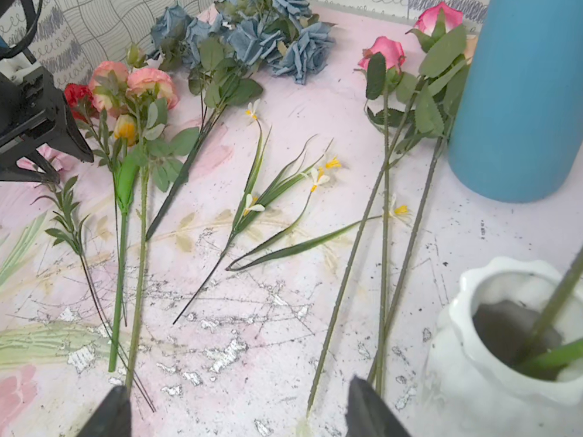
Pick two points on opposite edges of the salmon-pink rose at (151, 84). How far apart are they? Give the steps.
Physical size ≈ 6.8 cm
Edges: (129, 77), (176, 92)
Apparent size = √((176 − 129)² + (92 − 77)²) = 49 px
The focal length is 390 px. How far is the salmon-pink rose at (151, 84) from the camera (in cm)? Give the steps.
Depth = focal length × physical size / apparent size = 390 × 6.8 / 49 = 54.1 cm
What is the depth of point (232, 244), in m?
0.416
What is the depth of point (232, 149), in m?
0.505
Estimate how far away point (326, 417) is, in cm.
29.7
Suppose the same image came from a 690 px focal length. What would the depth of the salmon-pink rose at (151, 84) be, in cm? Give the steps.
Depth = focal length × physical size / apparent size = 690 × 6.8 / 49 = 95.8 cm
